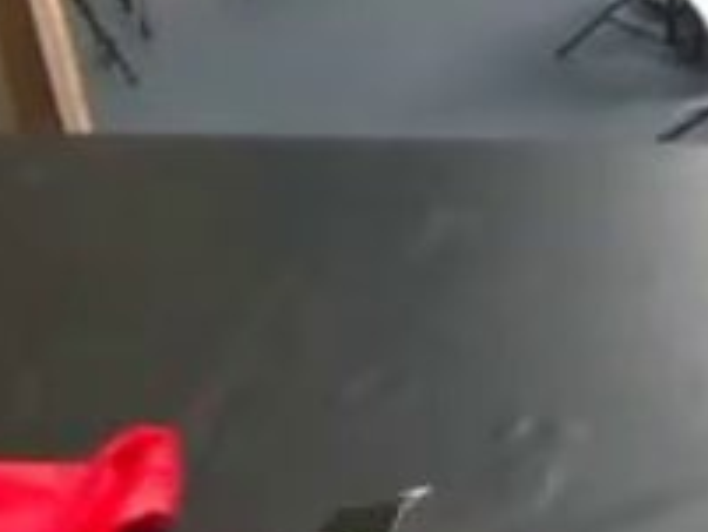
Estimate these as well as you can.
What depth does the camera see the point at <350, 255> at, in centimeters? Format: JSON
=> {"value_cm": 50.9}
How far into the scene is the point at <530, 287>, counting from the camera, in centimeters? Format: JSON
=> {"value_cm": 46.8}
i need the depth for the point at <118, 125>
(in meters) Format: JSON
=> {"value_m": 3.164}
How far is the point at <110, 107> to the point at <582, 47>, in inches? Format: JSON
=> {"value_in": 52.8}
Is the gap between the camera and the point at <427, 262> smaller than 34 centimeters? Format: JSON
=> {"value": false}
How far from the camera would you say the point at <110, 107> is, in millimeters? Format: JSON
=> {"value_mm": 3309}
